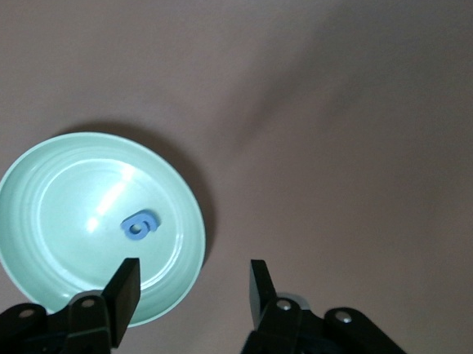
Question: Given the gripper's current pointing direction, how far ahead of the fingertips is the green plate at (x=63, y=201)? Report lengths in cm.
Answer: 14.6

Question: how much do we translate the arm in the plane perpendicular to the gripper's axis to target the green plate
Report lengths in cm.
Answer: left by 13.8; up by 1.3

